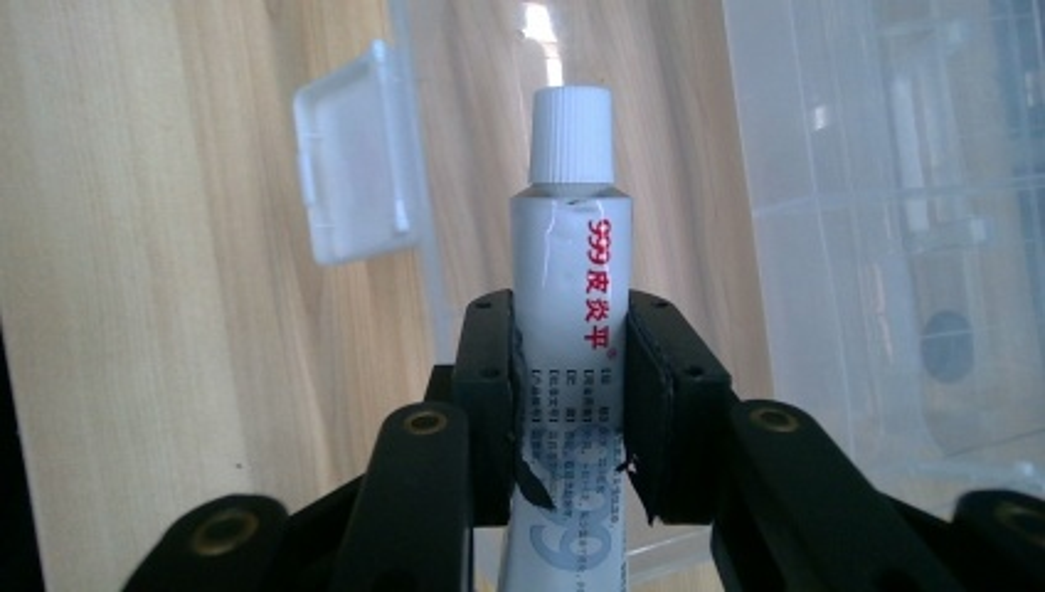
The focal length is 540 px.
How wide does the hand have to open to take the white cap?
14 mm
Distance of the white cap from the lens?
91 mm
